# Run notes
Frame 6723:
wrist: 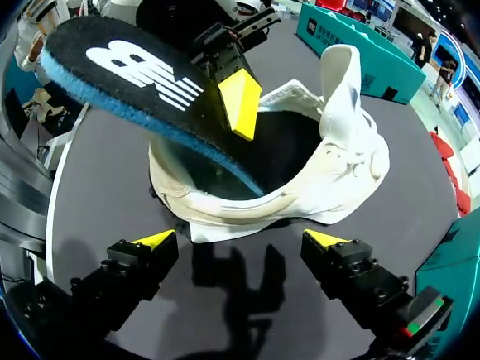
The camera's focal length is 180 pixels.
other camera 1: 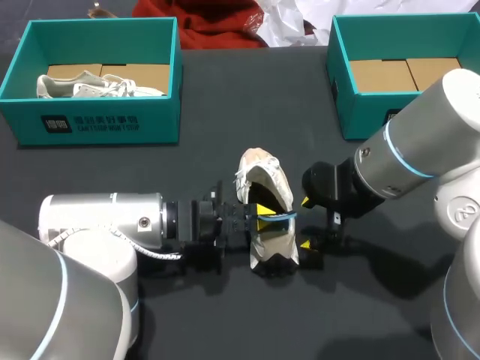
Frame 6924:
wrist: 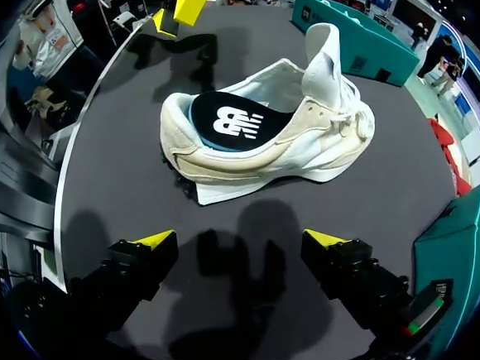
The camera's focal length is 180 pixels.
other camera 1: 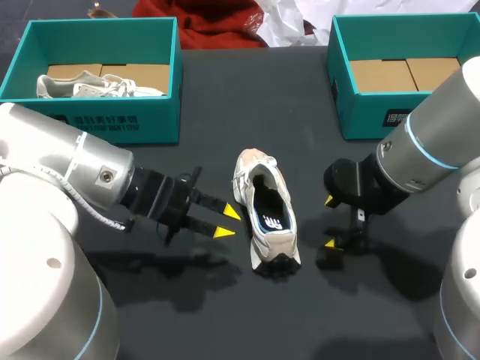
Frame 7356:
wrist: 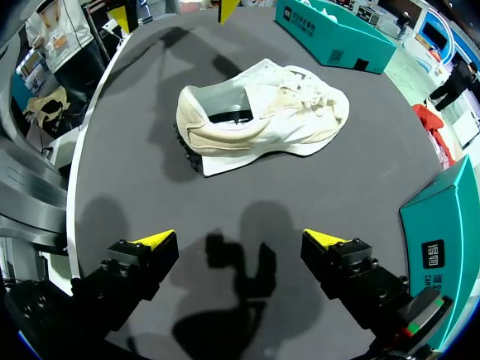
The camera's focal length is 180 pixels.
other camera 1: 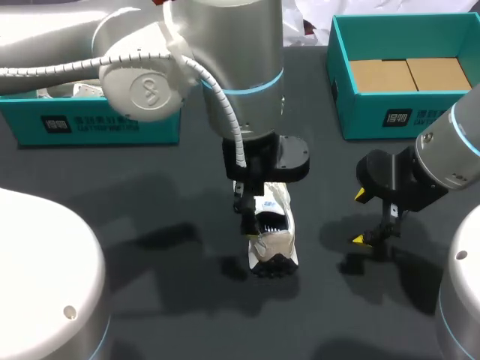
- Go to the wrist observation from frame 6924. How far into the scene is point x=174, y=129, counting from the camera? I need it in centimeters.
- ~11.1 centimeters
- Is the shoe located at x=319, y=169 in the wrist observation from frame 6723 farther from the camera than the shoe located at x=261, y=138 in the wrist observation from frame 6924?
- no
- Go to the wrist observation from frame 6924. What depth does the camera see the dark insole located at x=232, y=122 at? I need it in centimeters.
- ~14.4 centimeters
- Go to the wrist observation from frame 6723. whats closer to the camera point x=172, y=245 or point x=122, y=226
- point x=172, y=245
